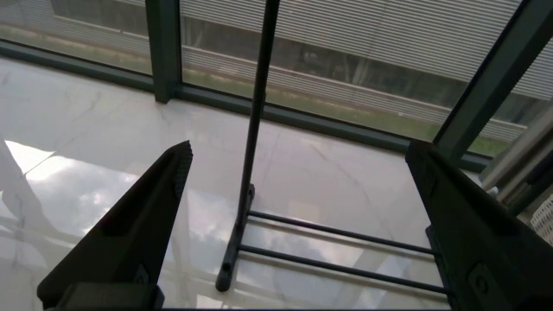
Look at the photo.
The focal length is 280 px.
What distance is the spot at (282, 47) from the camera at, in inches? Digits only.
55.2
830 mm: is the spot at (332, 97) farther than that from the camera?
Yes
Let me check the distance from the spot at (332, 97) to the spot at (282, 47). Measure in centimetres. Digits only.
36.6
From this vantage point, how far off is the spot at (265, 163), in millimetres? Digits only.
1287
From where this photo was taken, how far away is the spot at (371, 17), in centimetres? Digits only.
125.0
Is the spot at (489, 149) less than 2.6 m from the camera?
Yes
